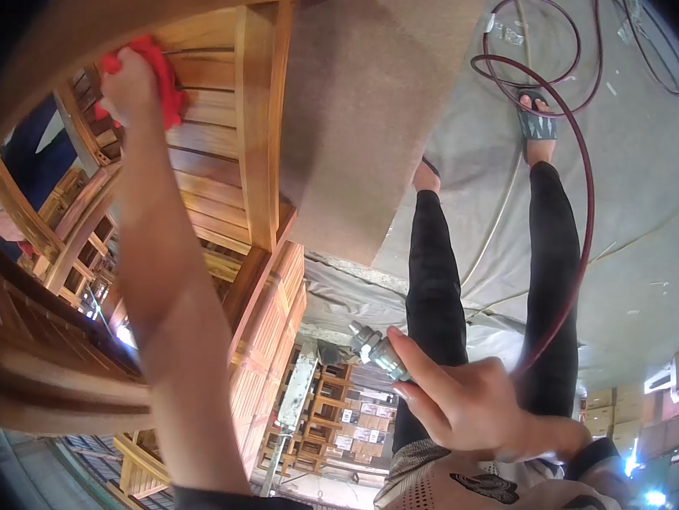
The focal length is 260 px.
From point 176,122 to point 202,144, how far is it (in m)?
0.053

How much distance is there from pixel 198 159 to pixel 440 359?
56.3cm

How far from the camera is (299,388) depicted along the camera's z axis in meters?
2.933

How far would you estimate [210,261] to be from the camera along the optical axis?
101.7cm

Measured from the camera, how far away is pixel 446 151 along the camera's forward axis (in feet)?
2.217

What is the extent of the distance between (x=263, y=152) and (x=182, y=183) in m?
0.199

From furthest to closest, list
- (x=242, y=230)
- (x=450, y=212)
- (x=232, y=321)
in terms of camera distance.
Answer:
(x=450, y=212)
(x=242, y=230)
(x=232, y=321)

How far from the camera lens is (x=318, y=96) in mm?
338

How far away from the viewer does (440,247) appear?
598 millimetres

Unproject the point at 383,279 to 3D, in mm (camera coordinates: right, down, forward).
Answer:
(234, 129, 1367)

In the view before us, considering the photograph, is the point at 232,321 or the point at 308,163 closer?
the point at 232,321

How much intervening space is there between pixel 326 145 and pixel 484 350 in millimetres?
2313

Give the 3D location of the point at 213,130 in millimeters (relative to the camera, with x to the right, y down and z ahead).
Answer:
(-158, -157, 274)

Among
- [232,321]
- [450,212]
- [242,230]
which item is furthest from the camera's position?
[450,212]

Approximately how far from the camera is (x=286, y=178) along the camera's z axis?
0.522 meters

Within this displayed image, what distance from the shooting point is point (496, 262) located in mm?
993

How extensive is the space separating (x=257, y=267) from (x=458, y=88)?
2.060 ft

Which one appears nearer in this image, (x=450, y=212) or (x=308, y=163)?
(x=308, y=163)

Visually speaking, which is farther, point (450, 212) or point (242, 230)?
point (450, 212)

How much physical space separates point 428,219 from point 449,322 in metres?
0.275

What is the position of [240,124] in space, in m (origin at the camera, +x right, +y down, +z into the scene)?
(-0.115, -0.151, 0.259)

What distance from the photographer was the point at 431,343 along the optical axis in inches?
19.10

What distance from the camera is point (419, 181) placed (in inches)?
27.54
